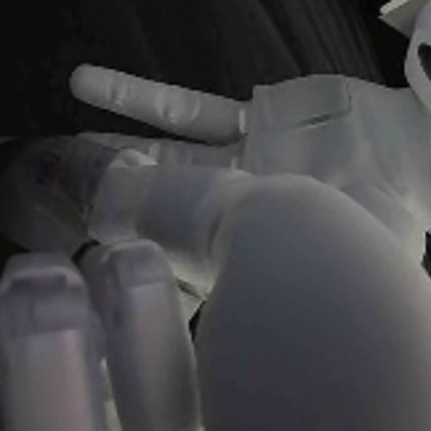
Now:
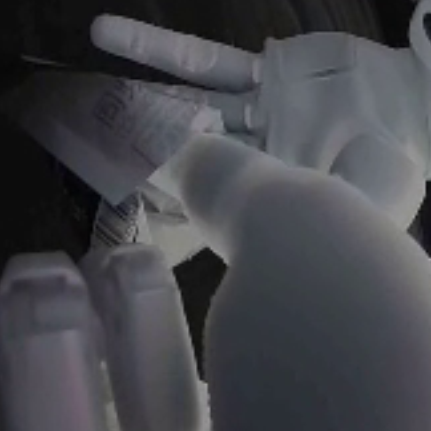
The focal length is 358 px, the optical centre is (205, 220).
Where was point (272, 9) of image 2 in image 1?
[273, 63]
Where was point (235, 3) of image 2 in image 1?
[232, 55]
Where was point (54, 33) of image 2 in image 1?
[47, 90]
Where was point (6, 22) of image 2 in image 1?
out of view
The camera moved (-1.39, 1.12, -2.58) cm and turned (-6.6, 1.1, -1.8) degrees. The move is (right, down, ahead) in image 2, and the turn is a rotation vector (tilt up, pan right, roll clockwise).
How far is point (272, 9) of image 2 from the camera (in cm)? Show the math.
Match in image 1: (273, 63)
Lens distortion: too large to triangulate
Depth: about 121.0 cm
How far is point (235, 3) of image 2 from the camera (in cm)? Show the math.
Match in image 1: (232, 55)
Lens distortion: too large to triangulate
Depth: about 103.5 cm
